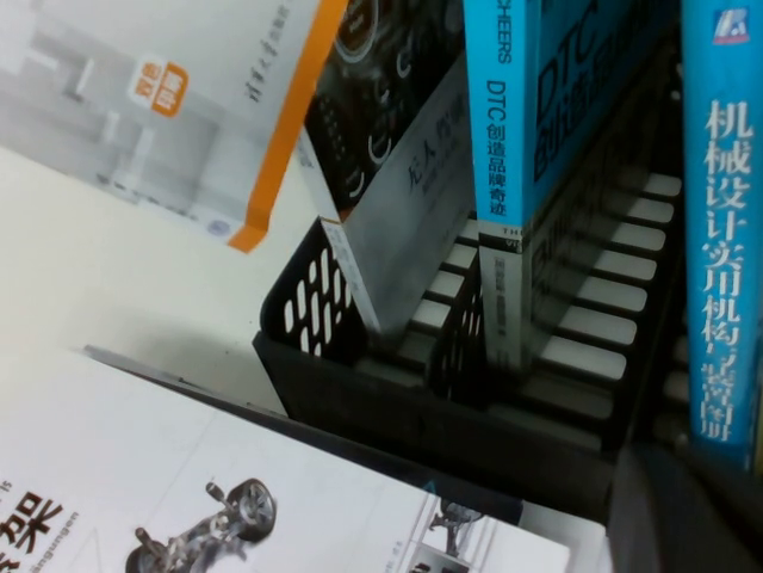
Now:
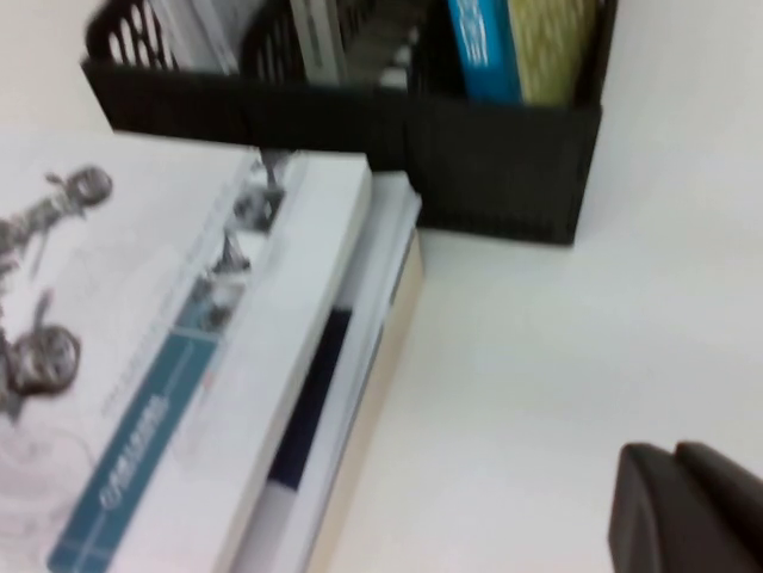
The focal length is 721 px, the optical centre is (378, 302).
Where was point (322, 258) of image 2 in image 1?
out of view
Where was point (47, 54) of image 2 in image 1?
[212, 253]
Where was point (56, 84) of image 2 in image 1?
[219, 293]
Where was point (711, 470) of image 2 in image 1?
on the gripper
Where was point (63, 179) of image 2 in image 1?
[225, 497]
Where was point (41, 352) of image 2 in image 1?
out of view
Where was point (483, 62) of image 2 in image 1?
[721, 436]
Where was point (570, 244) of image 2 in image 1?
out of view
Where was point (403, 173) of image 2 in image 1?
[600, 519]
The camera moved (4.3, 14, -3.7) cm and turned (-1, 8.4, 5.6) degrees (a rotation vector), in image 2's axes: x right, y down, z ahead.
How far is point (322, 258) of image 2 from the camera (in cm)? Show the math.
Same point in image 1: out of view, so can't triangulate
Depth ≈ 29.1 cm
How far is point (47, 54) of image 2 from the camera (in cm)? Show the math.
Same point in image 1: (212, 253)
Lens distortion: small
Without the rotation = (212, 253) rotated by (1, -8.4, -5.6) degrees = (91, 260)
Shift in y = 260 − 54 = 206 px
Pixels from centre = 260 − 302 = -42 px
Depth = (focal length × move down − pixels from centre × move ahead) / shift = (721 × 14 − (-42) × (-3.7)) / 206 = (10094 − 155.4) / 206 = 9938.6 / 206 = 48.2 cm
